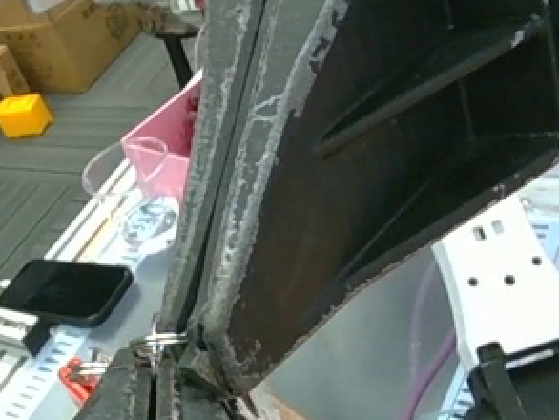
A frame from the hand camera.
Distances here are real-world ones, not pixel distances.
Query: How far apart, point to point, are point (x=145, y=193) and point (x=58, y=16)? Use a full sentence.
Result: Taking depth into account, point (x=145, y=193) and point (x=58, y=16) are 225.9 cm apart.
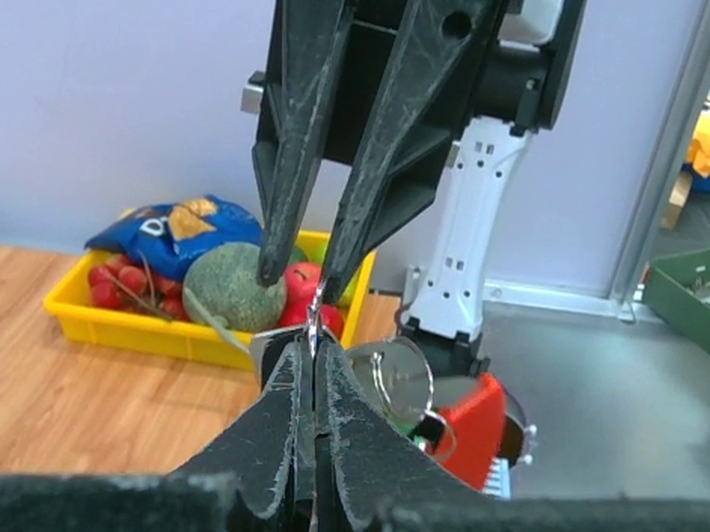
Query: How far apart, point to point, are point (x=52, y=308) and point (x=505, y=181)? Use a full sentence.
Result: Taking depth into account, point (x=52, y=308) and point (x=505, y=181) are 53.0 cm apart.
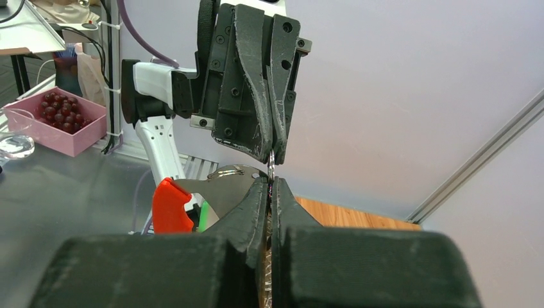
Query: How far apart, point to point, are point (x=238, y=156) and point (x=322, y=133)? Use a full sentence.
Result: Taking depth into account, point (x=238, y=156) and point (x=322, y=133) are 25.4 cm apart.
